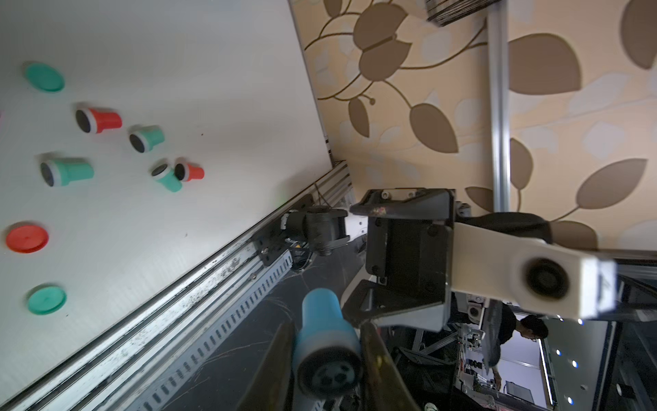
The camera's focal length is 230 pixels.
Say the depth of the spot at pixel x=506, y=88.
Maybe 44.7 centimetres.
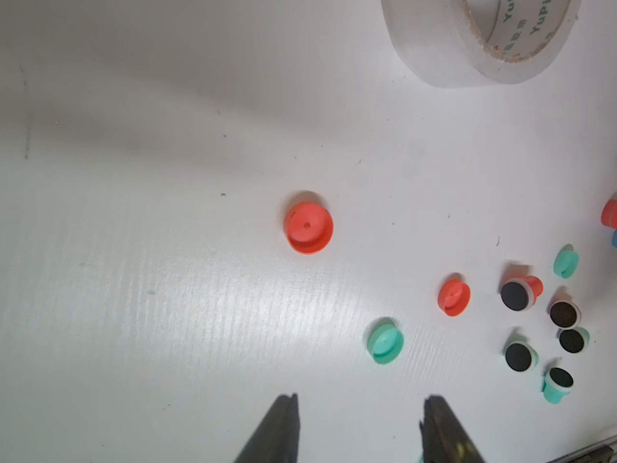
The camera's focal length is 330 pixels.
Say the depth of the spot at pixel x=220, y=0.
Maybe 14.3 centimetres.
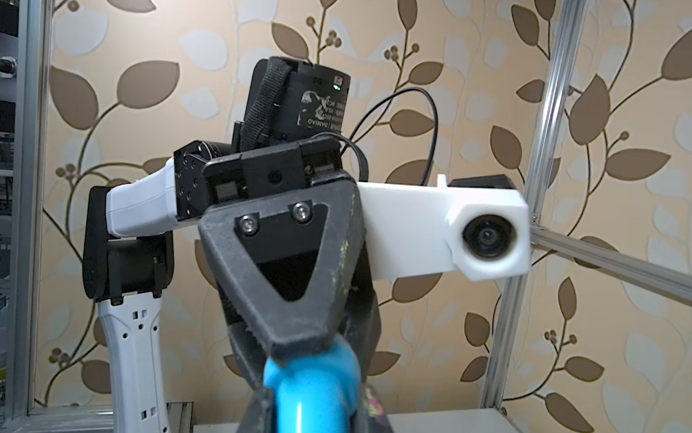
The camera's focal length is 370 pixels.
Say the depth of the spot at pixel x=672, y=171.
Maybe 68.2 centimetres.
